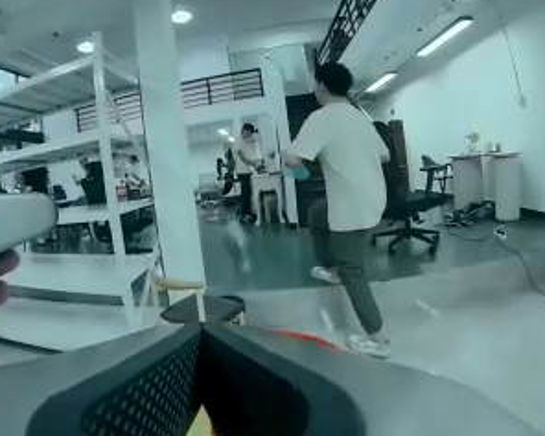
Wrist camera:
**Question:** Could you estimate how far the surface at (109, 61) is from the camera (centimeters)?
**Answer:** 116.7 centimeters

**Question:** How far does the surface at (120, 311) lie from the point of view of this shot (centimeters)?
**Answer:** 182.4 centimeters

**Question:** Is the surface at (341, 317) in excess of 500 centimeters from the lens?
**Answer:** nope

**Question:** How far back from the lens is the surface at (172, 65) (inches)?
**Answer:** 61.0 inches

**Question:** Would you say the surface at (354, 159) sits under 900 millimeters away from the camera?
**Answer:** nope

